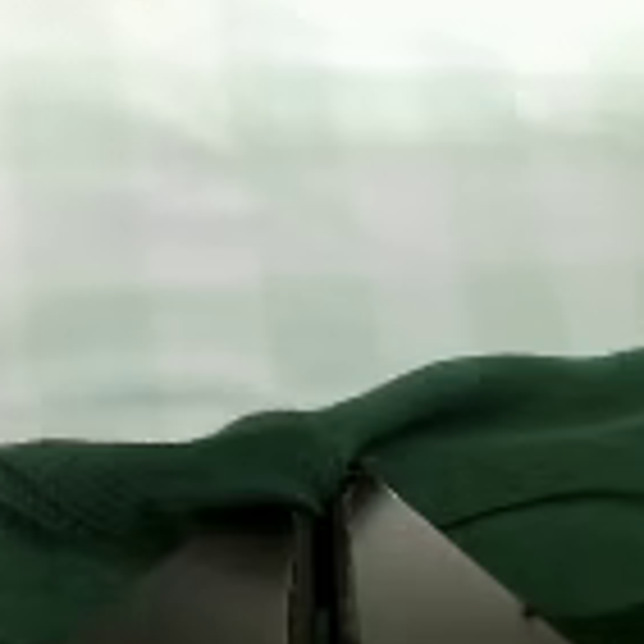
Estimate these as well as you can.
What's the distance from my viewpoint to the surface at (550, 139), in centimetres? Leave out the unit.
41.5
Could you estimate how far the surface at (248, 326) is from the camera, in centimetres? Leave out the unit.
35.1
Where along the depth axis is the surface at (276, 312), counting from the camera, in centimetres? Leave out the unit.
35.5
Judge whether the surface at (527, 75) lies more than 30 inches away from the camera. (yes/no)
No
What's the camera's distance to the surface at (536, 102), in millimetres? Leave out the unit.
416
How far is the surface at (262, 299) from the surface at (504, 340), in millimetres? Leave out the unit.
94
